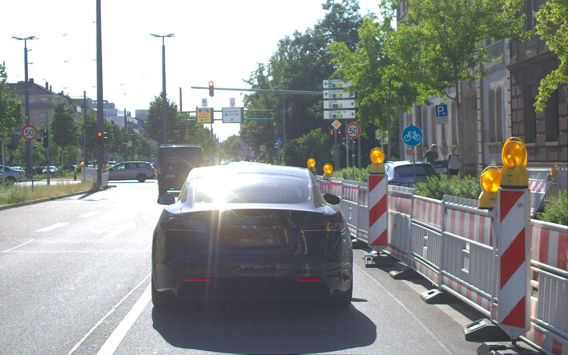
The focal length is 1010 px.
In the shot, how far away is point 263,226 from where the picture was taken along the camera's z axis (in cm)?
894

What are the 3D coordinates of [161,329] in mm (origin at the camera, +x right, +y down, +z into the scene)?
(-1072, 1376, 9036)

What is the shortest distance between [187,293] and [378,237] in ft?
19.7

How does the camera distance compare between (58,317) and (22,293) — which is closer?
(58,317)

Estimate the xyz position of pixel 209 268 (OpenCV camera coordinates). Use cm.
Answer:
(-64, 84, 901)

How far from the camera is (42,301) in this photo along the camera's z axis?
10.7 m

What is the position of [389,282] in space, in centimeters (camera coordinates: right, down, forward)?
(133, 133, 1255)

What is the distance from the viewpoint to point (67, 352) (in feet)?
25.9

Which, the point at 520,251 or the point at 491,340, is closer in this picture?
the point at 520,251

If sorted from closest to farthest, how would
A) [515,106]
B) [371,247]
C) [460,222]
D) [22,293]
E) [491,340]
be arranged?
[491,340] < [460,222] < [22,293] < [371,247] < [515,106]

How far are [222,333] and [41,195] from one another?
28.9 m

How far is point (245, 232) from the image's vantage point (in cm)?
899

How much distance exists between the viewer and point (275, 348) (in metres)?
8.22

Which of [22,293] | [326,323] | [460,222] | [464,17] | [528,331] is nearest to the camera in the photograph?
[528,331]

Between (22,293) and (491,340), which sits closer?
(491,340)

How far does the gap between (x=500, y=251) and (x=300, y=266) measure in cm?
173

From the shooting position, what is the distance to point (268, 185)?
978 cm

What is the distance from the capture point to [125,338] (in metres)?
8.59

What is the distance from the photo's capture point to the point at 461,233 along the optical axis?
10210mm

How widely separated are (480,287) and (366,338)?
1.38 metres

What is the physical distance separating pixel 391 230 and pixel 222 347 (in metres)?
6.65

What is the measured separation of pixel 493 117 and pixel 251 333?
1256 inches

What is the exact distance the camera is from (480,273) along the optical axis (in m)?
9.35
